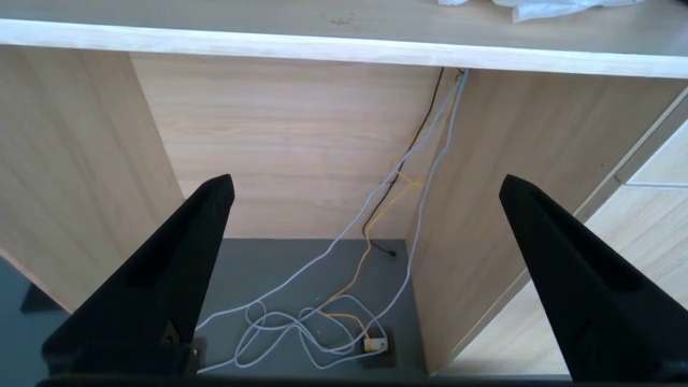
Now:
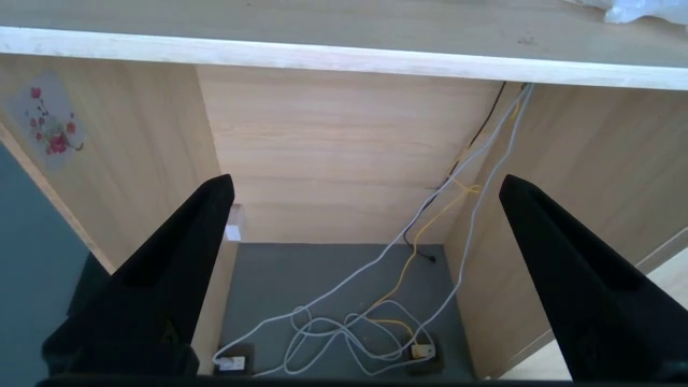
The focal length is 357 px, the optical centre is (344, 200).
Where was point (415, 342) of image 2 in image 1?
[366, 335]
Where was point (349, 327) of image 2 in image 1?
[303, 321]
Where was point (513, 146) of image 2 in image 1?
[454, 139]
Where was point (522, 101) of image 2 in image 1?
[457, 94]
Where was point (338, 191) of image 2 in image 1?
[291, 186]
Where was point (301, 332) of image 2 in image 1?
[254, 326]
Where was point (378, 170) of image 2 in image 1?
[328, 164]
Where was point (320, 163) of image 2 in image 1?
[269, 157]
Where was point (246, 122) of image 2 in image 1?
[190, 116]
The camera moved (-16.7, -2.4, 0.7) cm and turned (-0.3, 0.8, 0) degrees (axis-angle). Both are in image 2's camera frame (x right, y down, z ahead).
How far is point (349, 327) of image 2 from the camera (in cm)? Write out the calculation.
Match in image 1: (303, 321)
Lens distortion: small
Without the rotation = (303, 321) rotated by (0.3, -0.8, 0) degrees = (298, 319)
Disparity in x = 298 - 349 = -51 px
Pixels from centre = 298 - 344 = -46 px
Depth = (focal length · move right - pixels from centre · move ahead) / disparity = (357 · (-16.7) - (-46) · 0.7) / (-51) = (-5961.9 - (-32.2)) / (-51) = -5929.7 / (-51) = 116.3 cm
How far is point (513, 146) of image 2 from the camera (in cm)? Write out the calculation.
Match in image 1: (454, 139)
Lens distortion: small
Without the rotation = (454, 139) rotated by (0.3, -0.8, 0) degrees = (449, 137)
Disparity in x = 449 - 513 = -64 px
Pixels from centre = 449 - 344 = 105 px
Depth = (focal length · move right - pixels from centre · move ahead) / disparity = (357 · (-16.7) - 105 · 0.7) / (-64) = (-5961.9 - 73.5) / (-64) = -6035.4 / (-64) = 94.3 cm
